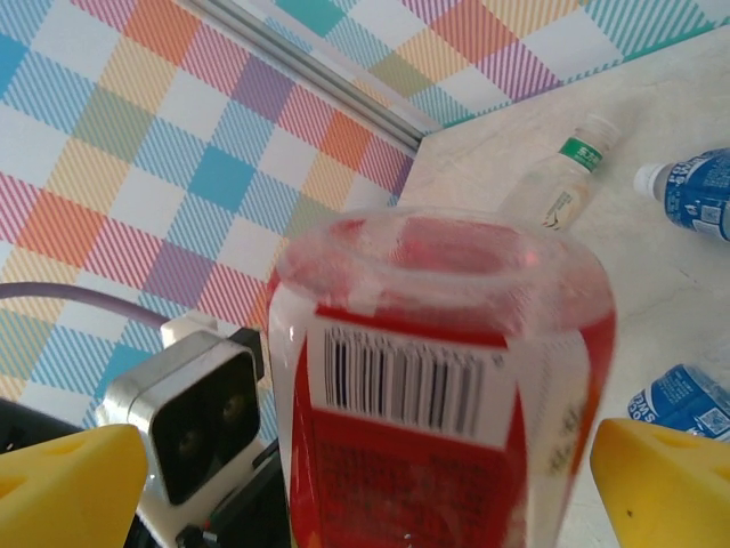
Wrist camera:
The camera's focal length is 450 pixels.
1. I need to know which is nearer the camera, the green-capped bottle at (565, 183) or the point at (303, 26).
The green-capped bottle at (565, 183).
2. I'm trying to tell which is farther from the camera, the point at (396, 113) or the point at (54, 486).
The point at (396, 113).
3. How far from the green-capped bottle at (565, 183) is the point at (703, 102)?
Around 13.4 centimeters.
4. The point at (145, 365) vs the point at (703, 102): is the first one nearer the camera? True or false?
True.
